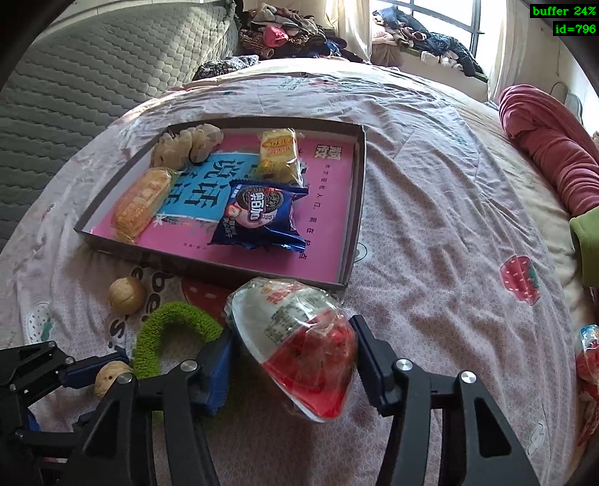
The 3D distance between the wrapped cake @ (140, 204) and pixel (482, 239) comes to 345 mm.
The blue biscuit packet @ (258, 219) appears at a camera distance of 158 mm.
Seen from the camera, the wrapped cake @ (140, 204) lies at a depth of 184 mm.
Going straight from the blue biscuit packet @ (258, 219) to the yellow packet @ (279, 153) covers 94 mm.
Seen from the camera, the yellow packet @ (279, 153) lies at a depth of 211 mm.
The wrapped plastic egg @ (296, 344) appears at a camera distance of 82 mm.
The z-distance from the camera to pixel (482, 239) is 177 mm.
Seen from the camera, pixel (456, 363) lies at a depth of 115 mm.
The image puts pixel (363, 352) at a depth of 88 mm.
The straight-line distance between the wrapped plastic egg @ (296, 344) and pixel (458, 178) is 294 mm.
